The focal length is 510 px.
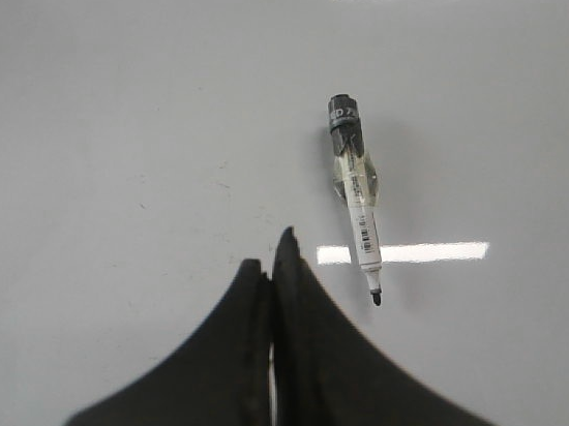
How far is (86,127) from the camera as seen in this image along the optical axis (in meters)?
0.358

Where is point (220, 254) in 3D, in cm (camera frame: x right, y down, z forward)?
(-4.3, 2.8, 34.6)

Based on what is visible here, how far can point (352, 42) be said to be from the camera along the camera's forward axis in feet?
1.200

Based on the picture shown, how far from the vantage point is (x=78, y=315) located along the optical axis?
13.42 inches

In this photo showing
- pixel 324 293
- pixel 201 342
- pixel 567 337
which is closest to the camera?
pixel 201 342

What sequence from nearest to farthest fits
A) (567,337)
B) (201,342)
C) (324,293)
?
(201,342), (324,293), (567,337)

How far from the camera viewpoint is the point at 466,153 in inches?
13.94

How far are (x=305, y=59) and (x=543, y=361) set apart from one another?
0.256 m

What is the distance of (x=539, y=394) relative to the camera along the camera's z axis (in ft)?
1.092

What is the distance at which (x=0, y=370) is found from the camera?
33.7cm

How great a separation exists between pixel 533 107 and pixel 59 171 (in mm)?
336

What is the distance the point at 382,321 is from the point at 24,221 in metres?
0.251

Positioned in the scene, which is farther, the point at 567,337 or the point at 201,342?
the point at 567,337

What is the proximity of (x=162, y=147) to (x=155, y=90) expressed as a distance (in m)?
0.043

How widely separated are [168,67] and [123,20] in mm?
51

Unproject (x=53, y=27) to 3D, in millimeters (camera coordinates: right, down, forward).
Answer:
(-171, -137, 368)

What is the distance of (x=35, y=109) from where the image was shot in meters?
0.360

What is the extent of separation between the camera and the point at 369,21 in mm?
368

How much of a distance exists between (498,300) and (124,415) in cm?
32.4

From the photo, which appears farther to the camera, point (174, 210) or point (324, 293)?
point (174, 210)

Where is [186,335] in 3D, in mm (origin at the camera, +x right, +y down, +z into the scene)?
(-64, 80, 339)

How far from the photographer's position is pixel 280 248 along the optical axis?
0.122m
